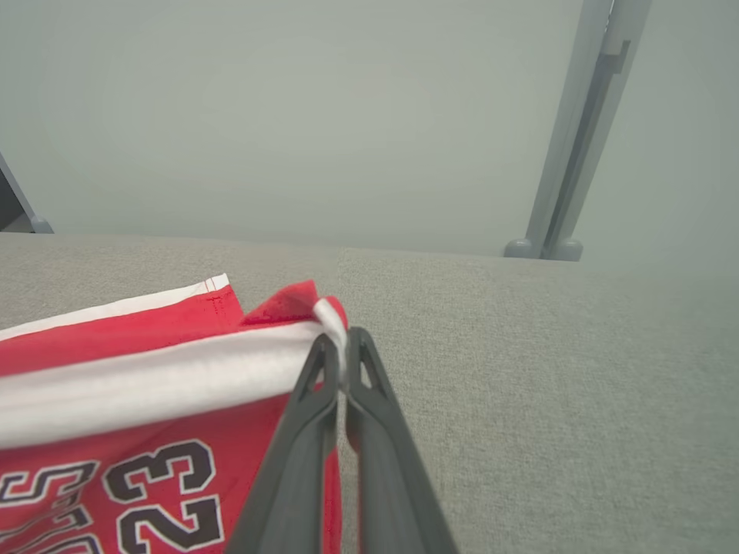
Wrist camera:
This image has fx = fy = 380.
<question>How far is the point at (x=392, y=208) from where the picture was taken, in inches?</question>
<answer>The camera is 24 in from the point at (x=392, y=208).</answer>
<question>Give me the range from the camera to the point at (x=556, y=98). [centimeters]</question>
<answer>Depth: 50 cm.</answer>
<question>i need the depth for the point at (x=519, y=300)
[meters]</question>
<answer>The camera is 0.28 m from the point at (x=519, y=300).</answer>
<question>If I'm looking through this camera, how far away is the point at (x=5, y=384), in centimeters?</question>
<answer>Roughly 11 cm from the viewpoint.</answer>
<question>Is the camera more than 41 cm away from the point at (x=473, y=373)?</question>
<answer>No.</answer>
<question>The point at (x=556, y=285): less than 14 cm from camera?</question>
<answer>No.</answer>
